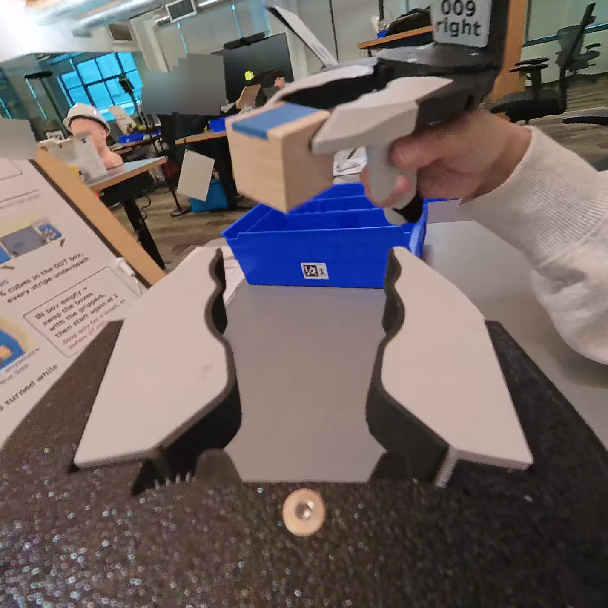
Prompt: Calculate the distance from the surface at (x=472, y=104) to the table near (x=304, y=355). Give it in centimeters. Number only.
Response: 30.8

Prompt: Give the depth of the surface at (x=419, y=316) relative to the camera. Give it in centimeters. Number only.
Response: 9.1

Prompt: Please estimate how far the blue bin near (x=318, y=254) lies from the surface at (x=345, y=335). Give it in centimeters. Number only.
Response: 13.1

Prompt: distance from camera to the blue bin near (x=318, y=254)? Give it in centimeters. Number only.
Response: 49.5

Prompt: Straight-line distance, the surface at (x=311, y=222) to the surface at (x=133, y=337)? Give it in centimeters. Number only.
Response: 63.1

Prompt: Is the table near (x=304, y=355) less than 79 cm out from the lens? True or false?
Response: true

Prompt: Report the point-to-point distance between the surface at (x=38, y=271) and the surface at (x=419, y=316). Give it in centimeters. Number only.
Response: 32.1

